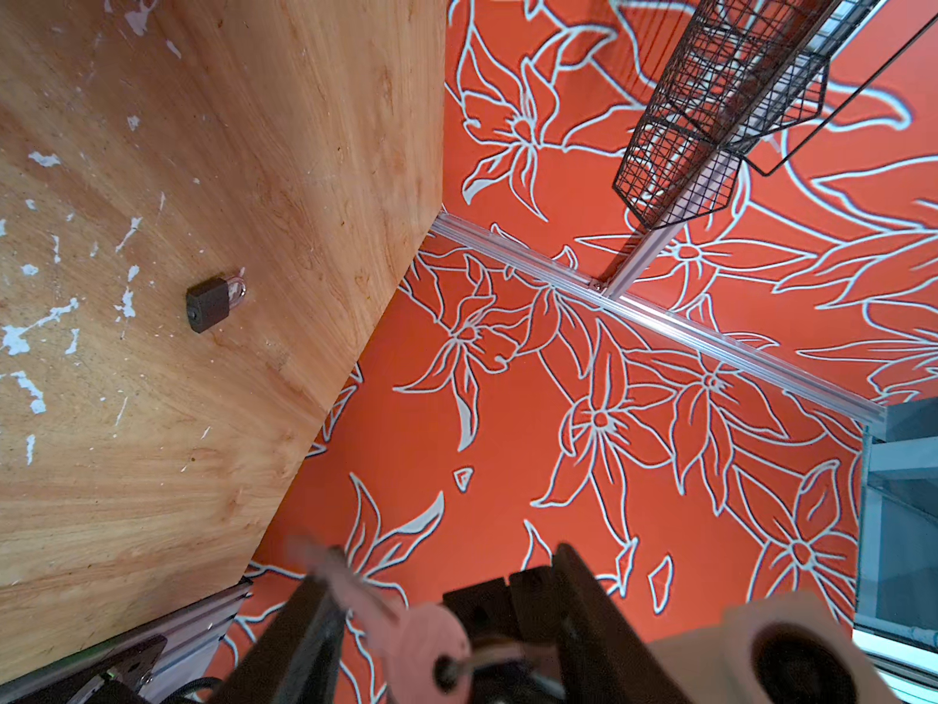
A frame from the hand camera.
* **claw tip to the key near x=410, y=640 distance:** 0.9 in
